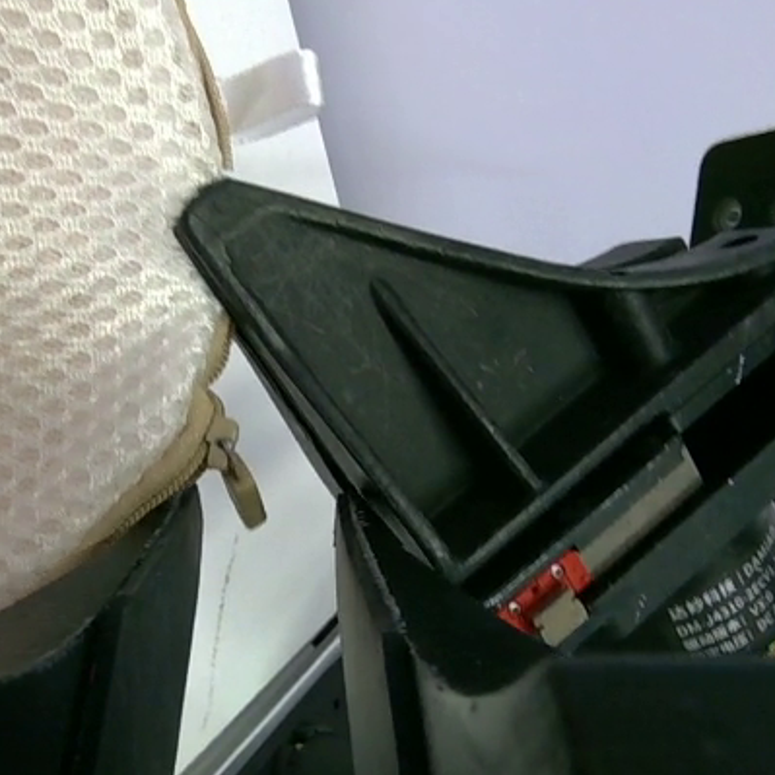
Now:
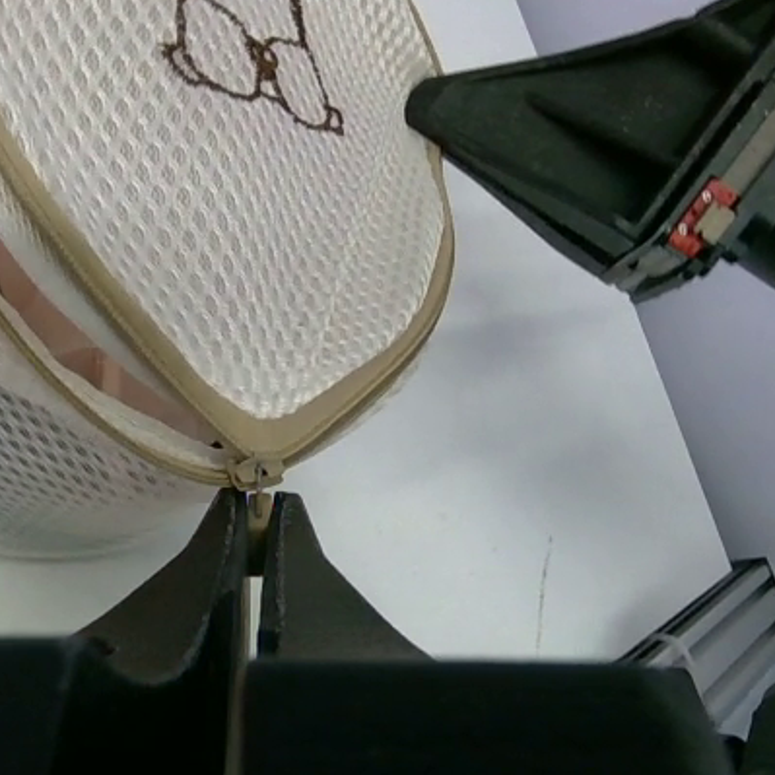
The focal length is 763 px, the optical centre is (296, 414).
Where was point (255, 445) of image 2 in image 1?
moved
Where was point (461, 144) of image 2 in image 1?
moved
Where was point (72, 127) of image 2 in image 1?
out of view
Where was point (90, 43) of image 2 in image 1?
out of view
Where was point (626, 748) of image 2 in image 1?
on the gripper
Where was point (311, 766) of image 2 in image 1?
on the gripper
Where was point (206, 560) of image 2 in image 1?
on the gripper
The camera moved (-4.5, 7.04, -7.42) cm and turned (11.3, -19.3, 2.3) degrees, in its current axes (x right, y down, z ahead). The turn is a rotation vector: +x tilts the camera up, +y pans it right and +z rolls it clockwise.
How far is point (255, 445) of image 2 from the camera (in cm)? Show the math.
Match in image 1: it moved, so can't triangulate
Estimated depth ≈ 13.6 cm
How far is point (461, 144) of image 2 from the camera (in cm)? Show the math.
Match in image 1: it moved, so can't triangulate
Estimated depth ≈ 22.4 cm
